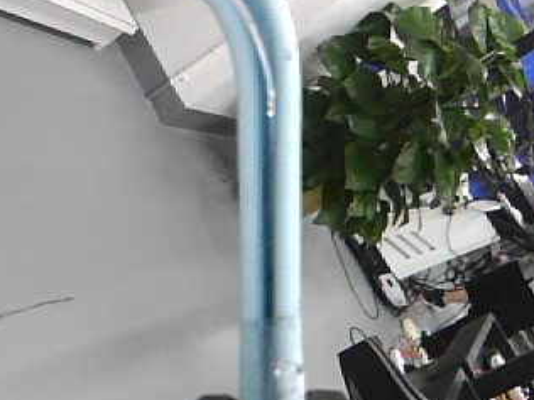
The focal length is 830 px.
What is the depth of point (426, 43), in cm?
300.6
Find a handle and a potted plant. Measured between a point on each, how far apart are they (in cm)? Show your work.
Handle: at (257, 208), depth ≈ 11.2 cm
Potted plant: at (416, 107), depth ≈ 313.5 cm
Gap across the image ≈ 73.8 cm
Depth gap = 313.5 − 11.2 = 302.3 cm
Straight-line distance = √(gap across the image² + depth gap²) = √(73.8² + 302.3²) = 311.2 cm
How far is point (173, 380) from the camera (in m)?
2.22
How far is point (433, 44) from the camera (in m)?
3.02
